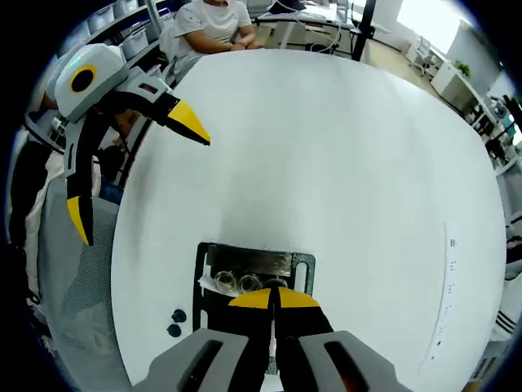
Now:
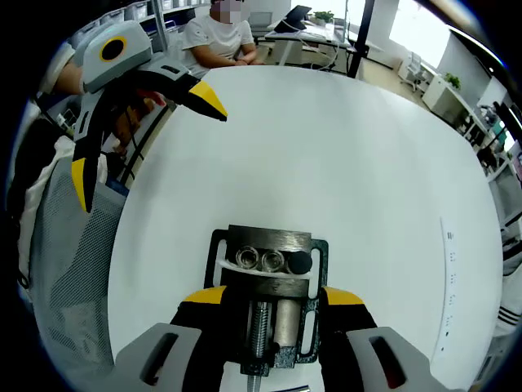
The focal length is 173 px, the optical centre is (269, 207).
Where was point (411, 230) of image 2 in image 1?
[410, 242]
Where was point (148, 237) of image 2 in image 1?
[143, 245]
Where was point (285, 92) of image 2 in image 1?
[281, 81]
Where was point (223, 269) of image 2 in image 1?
[205, 287]
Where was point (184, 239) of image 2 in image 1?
[174, 249]
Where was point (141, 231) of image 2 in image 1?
[136, 239]
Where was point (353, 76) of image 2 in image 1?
[358, 58]
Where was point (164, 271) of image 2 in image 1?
[158, 278]
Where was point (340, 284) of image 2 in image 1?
[325, 299]
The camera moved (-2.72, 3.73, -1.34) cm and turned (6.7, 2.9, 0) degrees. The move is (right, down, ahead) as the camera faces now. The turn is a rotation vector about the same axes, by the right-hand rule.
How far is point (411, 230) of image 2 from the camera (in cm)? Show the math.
Same point in image 1: (410, 242)
Lens distortion: too large to triangulate
Depth by eye ≈ 20.3 cm
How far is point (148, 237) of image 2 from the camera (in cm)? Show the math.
Same point in image 1: (143, 245)
Lens distortion: too large to triangulate
Depth by eye ≈ 20.0 cm
